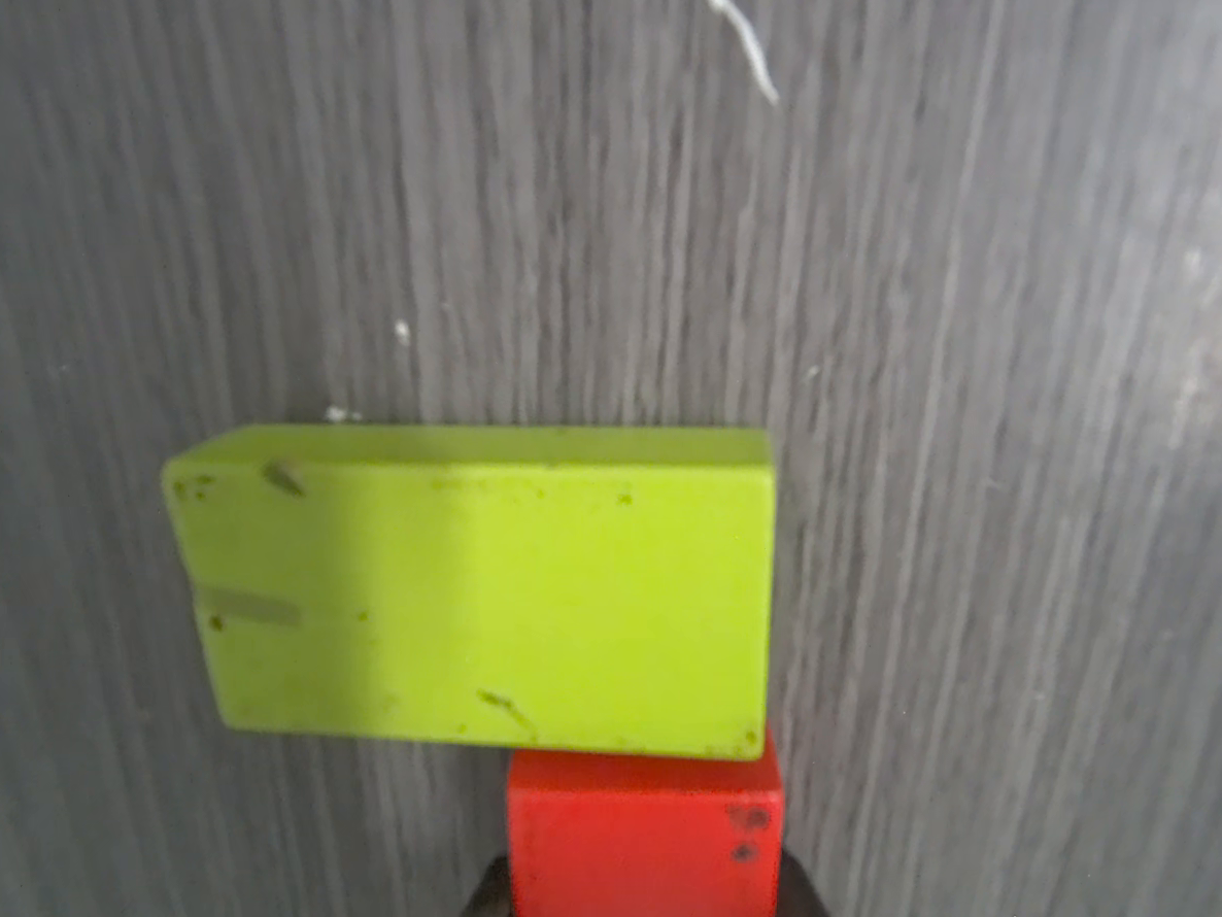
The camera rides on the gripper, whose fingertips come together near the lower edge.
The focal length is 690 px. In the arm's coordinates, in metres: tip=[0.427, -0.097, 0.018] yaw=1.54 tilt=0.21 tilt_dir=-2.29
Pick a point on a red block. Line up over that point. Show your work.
Red block: pixel (643, 909)
Going straight down, the gripper lands at: (631, 900)
Gap right in the picture ≈ 0.005 m
Gap up in the picture ≈ 0.014 m
Picture right, in the arm's axes = (cos(yaw), sin(yaw)) = (cos(1.54), sin(1.54)) = (0.031, 1.000)
Picture up, in the arm's axes = (-sin(yaw), cos(yaw)) = (-1.000, 0.031)
Move = gap right × picture right + gap up × picture up = 0.005 × (0.031, 1.000) + 0.014 × (-1.000, 0.031) = (-0.014, 0.005) m
Target = tip + move = (0.427, -0.097) + (-0.014, 0.005) = (0.413, -0.092) m
Distance to move = √((-0.014)² + 0.005²) = 0.015 m
Lined up already (within 0.02 m)? 0.015 < 0.02, so yes
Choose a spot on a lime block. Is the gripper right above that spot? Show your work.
Lime block: pixel (480, 588)
Going straight down, the gripper lands at: (631, 900)
Gap right in the picture ≈ -0.012 m
Gap up in the picture ≈ 0.050 m
Picture right, in the arm's axes = (cos(yaw), sin(yaw)) = (cos(1.54), sin(1.54)) = (0.031, 1.000)
Picture up, in the arm's axes = (-sin(yaw), cos(yaw)) = (-1.000, 0.031)
Move = gap right × picture right + gap up × picture up = -0.012 × (0.031, 1.000) + 0.050 × (-1.000, 0.031) = (-0.050, -0.010) m
Target = tip + move = (0.427, -0.097) + (-0.050, -0.010) = (0.377, -0.107) m
Distance to move = √((-0.050)² + (-0.010)²) = 0.051 m
Lined up (within 0.02 m)? 0.051 ≥ 0.02, so no
